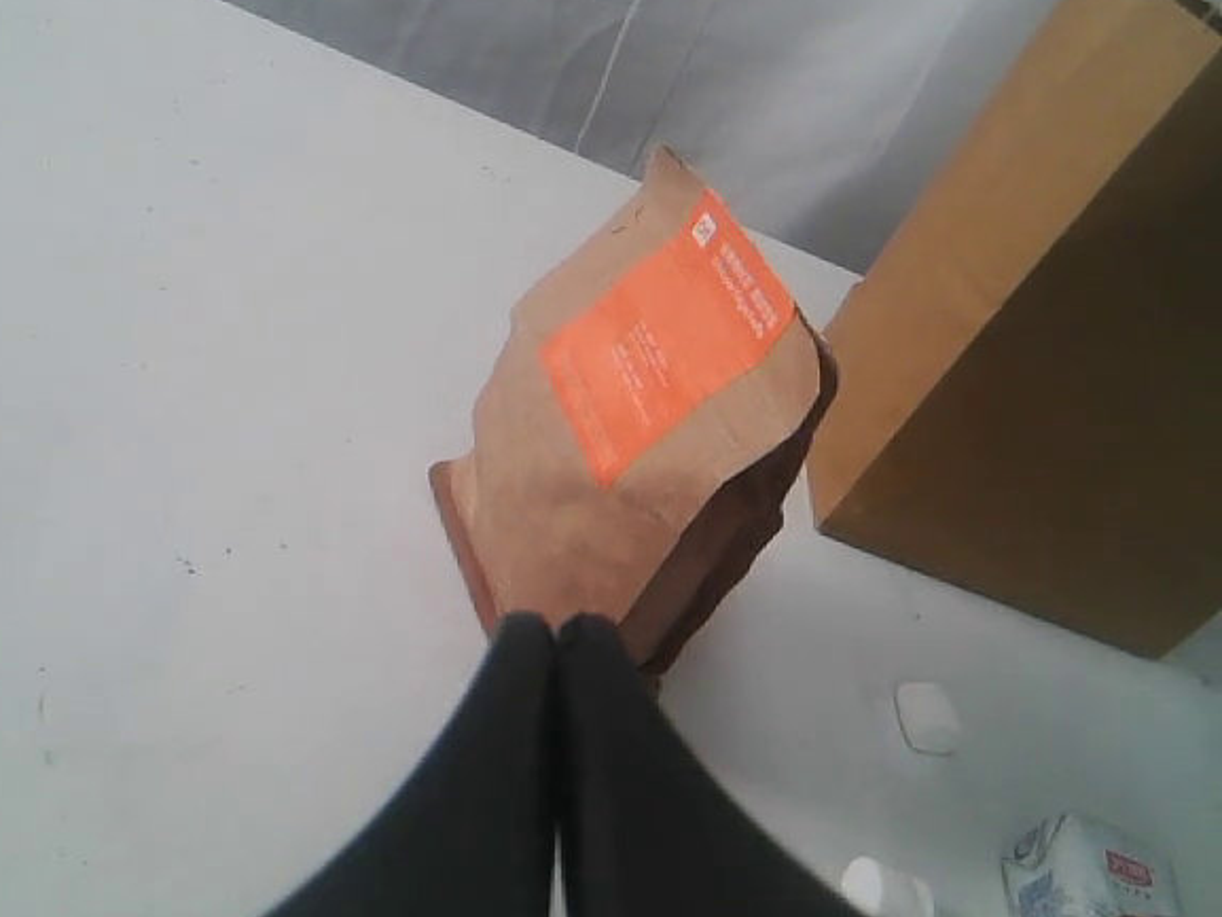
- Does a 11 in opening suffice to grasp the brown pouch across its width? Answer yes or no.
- yes
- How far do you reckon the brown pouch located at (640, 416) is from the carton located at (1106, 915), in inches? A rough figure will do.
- 10 in
